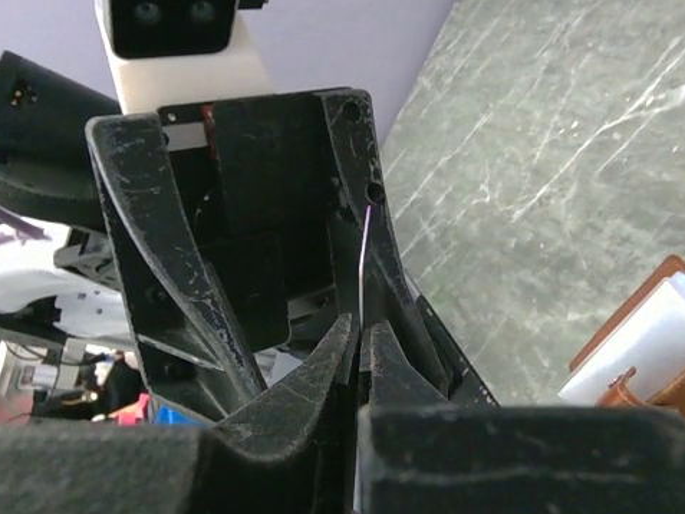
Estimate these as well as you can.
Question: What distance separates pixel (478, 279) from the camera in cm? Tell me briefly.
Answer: Approximately 49.7 centimeters.

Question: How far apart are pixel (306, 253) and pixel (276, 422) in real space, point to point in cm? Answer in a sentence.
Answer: They're about 15.2 centimeters apart.

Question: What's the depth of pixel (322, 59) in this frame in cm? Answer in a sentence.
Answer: It's 70.4 centimeters away.

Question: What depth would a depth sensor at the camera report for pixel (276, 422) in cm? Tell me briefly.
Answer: 8.1 centimeters from the camera.

